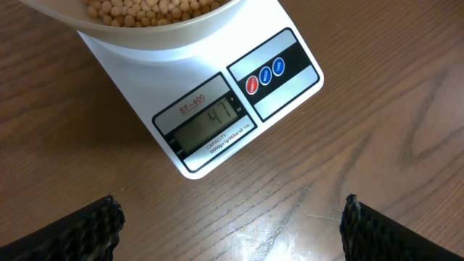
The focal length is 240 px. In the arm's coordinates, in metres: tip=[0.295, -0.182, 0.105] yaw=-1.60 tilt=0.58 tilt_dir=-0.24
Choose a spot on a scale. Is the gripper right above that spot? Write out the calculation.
Scale: pixel (217, 124)
Going straight down, the gripper lands at: (214, 183)
Gap right in the image ≈ 0.001 m
Gap up in the image ≈ 0.050 m
Image right, in the arm's axes = (cos(yaw), sin(yaw)) = (cos(-1.60), sin(-1.60)) = (-0.029, -1.000)
Image up, in the arm's axes = (-sin(yaw), cos(yaw)) = (1.000, -0.029)
Move = gap right × image right + gap up × image up = 0.001 × (-0.029, -1.000) + 0.050 × (1.000, -0.029) = (0.050, -0.002) m
New position = tip + move = (0.295, -0.182) + (0.050, -0.002) = (0.345, -0.184) m
Distance to move = √(0.050² + (-0.002)²) = 0.050 m
Lined up (within 0.02 m)? 0.050 ≥ 0.02, so no
